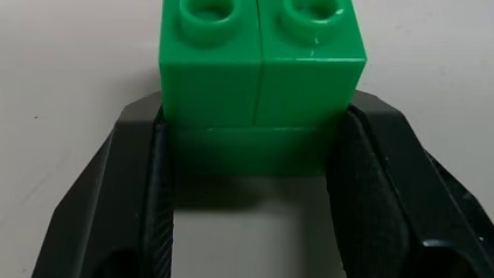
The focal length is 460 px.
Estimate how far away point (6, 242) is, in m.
0.087
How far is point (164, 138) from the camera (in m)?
0.083
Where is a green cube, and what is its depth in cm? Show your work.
Location: (262, 48)
Endpoints: (159, 50), (363, 47)
Size in the image = sqrt((363 - 159)**2 + (50 - 47)**2) = 204 px
Physical size ~ 3.3 cm
Depth = focal length * physical size / size in the image = 460 * 3.3 / 204 = 7.4 cm
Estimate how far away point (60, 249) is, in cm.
6.5
